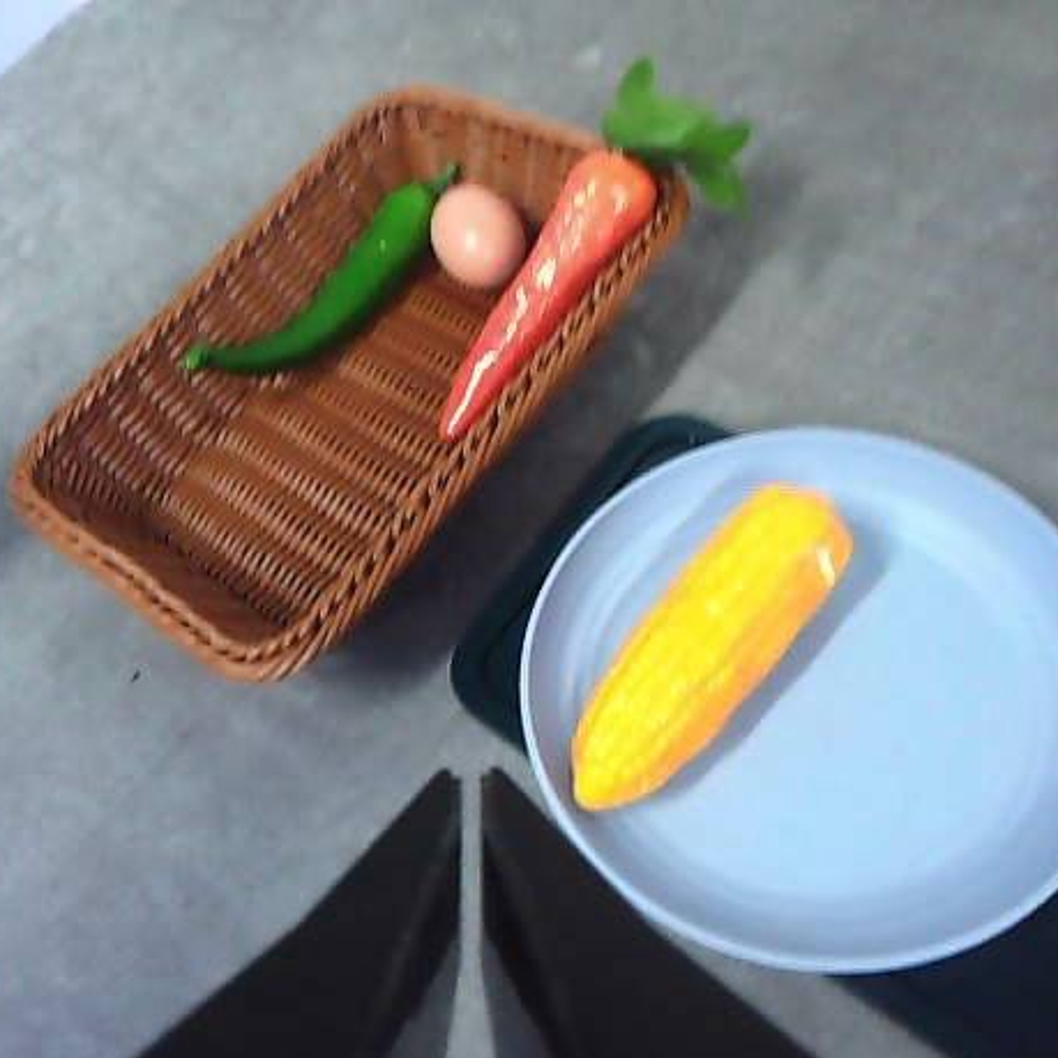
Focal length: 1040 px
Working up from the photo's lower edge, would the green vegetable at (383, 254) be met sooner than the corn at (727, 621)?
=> no
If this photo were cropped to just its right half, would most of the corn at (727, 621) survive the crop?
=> yes
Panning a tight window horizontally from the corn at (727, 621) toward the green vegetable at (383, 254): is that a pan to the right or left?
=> left
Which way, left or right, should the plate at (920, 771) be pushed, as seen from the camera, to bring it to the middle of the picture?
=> left
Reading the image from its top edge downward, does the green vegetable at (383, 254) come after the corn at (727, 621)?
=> no
